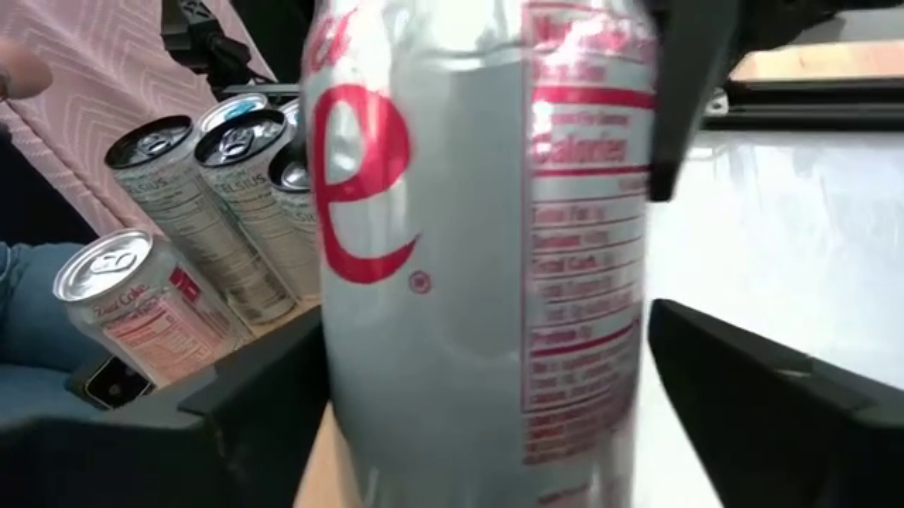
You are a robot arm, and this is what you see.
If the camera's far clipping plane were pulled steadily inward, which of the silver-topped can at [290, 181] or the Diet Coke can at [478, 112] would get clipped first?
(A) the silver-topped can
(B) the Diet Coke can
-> A
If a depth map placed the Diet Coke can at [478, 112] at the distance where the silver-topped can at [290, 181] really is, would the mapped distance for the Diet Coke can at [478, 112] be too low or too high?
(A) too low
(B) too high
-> B
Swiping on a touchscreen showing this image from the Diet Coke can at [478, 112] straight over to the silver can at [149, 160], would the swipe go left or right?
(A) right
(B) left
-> B
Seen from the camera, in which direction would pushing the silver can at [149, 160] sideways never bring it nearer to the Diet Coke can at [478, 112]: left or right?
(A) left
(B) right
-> A
